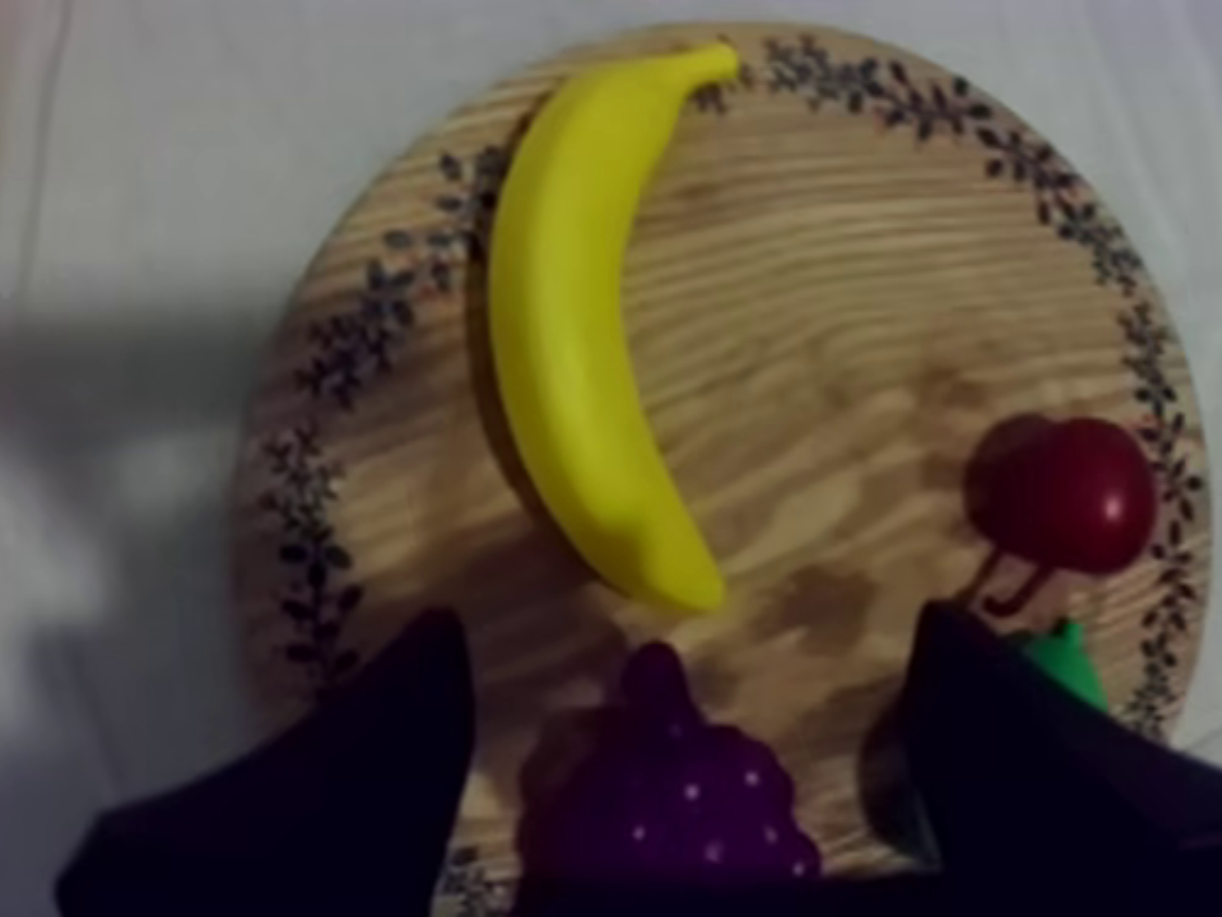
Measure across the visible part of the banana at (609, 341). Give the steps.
Real size ≈ 13.4 cm
Edges: (603, 576), (617, 64)
Size in the image = √((617 - 603)² + (576 - 64)²) = 512 px
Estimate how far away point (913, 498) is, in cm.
29.2
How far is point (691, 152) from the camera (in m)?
0.264
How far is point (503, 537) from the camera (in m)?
0.256
